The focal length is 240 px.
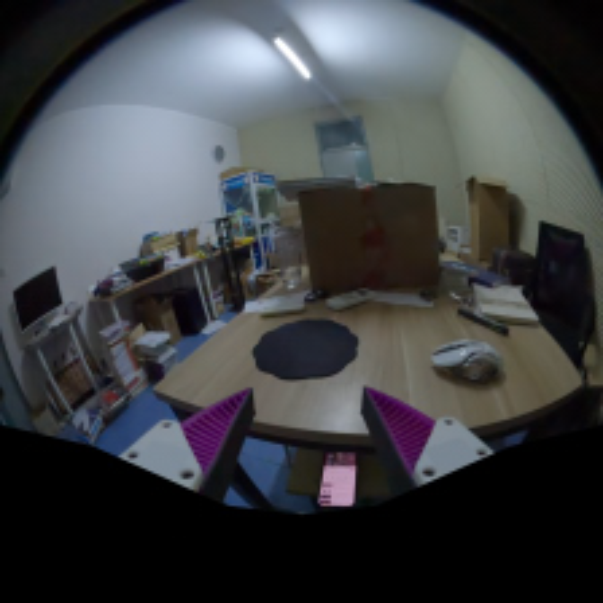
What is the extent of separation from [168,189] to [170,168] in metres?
0.333

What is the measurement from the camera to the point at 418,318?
1.565 ft

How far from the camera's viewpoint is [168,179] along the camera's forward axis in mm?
2351

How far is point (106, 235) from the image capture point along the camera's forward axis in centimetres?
161.4

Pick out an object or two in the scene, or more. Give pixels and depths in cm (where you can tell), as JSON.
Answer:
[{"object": "laptop", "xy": [39, 297]}, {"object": "cardboard box", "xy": [370, 238], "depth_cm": 64.2}, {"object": "keyboard", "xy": [284, 305], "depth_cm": 64.4}, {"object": "wooden table", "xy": [378, 345], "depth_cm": 41.1}, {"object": "grey computer mouse", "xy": [467, 362], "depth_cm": 26.5}, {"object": "dark monitor", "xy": [563, 284]}]

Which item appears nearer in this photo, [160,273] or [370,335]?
[370,335]

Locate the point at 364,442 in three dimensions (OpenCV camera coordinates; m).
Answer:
(0.074, 0.168, 0.235)

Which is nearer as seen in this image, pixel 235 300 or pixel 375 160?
pixel 235 300

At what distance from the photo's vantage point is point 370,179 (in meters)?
3.376

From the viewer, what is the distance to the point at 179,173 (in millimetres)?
2516

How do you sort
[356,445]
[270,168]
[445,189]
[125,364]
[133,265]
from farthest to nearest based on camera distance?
[270,168]
[445,189]
[133,265]
[125,364]
[356,445]

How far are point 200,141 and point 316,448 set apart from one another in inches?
159.45

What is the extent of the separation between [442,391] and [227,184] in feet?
13.121

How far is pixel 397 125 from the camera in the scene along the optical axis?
9.220 ft

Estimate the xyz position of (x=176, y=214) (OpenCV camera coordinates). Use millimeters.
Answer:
(-1622, -1124, 2580)

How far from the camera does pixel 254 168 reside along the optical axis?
3.790 metres

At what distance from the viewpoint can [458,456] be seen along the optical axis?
62mm

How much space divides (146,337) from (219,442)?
74.77 inches
